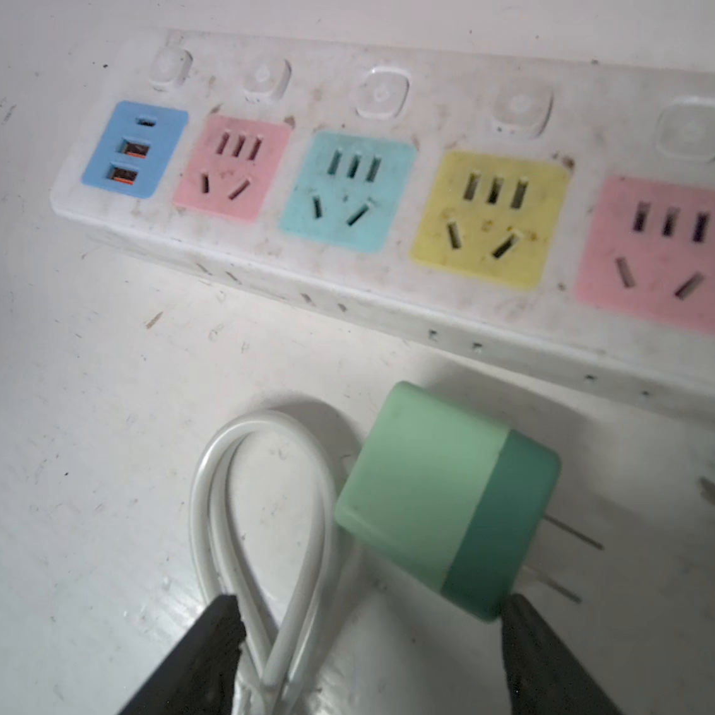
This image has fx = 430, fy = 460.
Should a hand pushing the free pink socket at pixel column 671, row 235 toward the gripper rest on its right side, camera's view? yes
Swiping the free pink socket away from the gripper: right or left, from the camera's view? right
